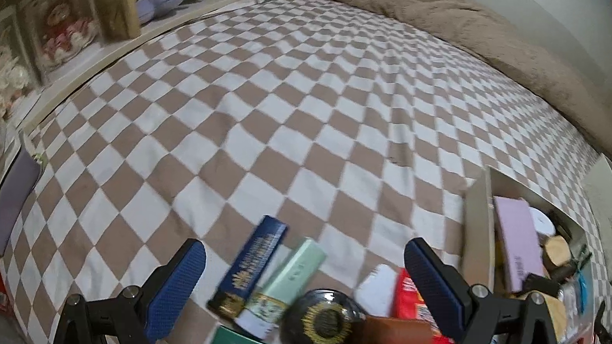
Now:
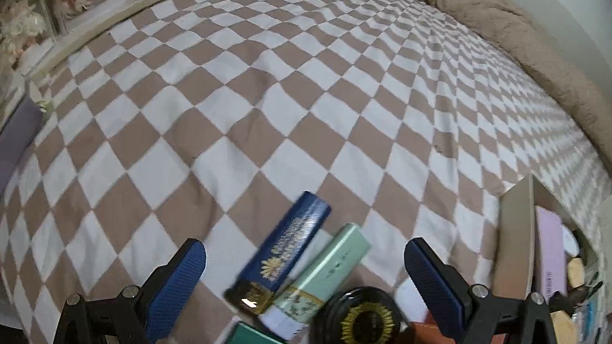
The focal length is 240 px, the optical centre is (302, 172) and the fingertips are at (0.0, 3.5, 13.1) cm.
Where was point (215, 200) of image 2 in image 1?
[193, 229]
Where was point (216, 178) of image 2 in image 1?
[192, 212]
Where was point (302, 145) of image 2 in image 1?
[261, 177]
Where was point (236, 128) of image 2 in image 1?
[205, 168]
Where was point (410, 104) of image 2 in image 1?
[363, 122]
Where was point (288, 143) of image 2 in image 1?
[249, 176]
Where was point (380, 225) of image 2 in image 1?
[335, 236]
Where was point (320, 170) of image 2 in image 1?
[278, 196]
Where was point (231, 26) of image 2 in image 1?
[196, 72]
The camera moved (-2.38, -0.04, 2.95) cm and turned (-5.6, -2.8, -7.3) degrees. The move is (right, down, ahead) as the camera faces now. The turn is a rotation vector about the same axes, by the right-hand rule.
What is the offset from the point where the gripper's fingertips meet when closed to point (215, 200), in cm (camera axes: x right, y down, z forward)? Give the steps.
In image 1: (193, 229)
Lens distortion: too large to triangulate
Estimated depth ~ 14.0 cm
Right of the camera ~ -5.3 cm
Down from the camera ~ 1.7 cm
From the fingertips = (right, down, depth) - fingertips = (-5.3, 1.7, 14.0) - (0.0, 3.5, 13.1) = (-5.3, -1.8, 0.9) cm
Would closing now pinch that exact spot? no
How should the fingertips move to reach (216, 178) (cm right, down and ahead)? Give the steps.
In image 1: (192, 212)
Lens distortion: too large to triangulate
Estimated depth ~ 14.8 cm
Right of the camera ~ -5.5 cm
Down from the camera ~ 0.4 cm
From the fingertips = (right, down, depth) - fingertips = (-5.5, 0.4, 14.8) - (0.0, 3.5, 13.1) = (-5.5, -3.1, 1.7) cm
Would closing now pinch that exact spot? no
